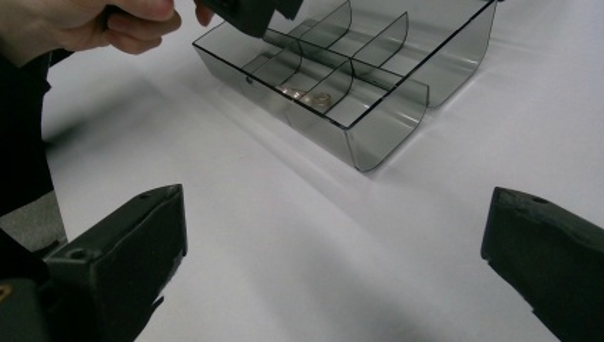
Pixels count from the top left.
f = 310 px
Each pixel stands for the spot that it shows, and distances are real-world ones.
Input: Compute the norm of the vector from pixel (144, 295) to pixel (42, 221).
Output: 174.9 cm
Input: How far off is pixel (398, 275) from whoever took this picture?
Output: 14.3 cm
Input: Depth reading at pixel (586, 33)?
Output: 19.5 cm
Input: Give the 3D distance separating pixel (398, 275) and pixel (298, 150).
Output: 10.2 cm
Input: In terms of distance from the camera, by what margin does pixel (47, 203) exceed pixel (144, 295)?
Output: 138.6 cm
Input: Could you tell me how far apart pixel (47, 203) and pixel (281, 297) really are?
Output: 176.1 cm
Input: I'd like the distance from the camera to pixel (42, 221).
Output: 138.1 cm
